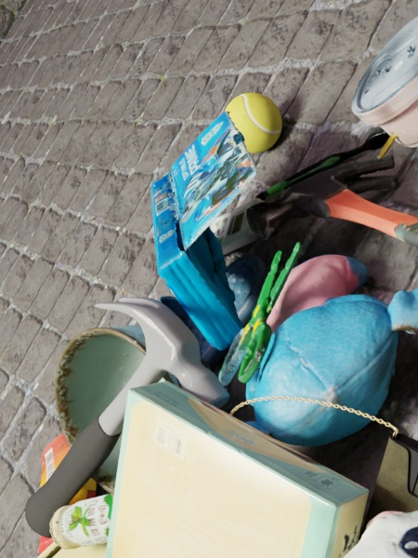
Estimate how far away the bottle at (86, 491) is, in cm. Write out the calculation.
Edge pixels: (57, 435), (53, 543)
True size across the line of sight ~ 11.0 cm
Apparent size = sqrt((57 - 53)**2 + (543 - 435)**2) = 108 px
Focal length ~ 850 px
Distance from the camera = focal length * true size / apparent size = 850 * 11.0 / 108 = 86.6 cm
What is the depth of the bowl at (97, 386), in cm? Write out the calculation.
Edge pixels: (137, 326), (100, 490)
True size across the line of sight ~ 15.1 cm
Apparent size = sqrt((137 - 100)**2 + (490 - 326)**2) = 168 px
Distance from the camera = focal length * true size / apparent size = 850 * 15.1 / 168 = 76.4 cm
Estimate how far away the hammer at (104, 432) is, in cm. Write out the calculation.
Edge pixels: (25, 518), (214, 374)
True size across the line of sight ~ 20.2 cm
Apparent size = sqrt((214 - 25)**2 + (518 - 374)**2) = 238 px
Distance from the camera = focal length * true size / apparent size = 850 * 20.2 / 238 = 72.1 cm
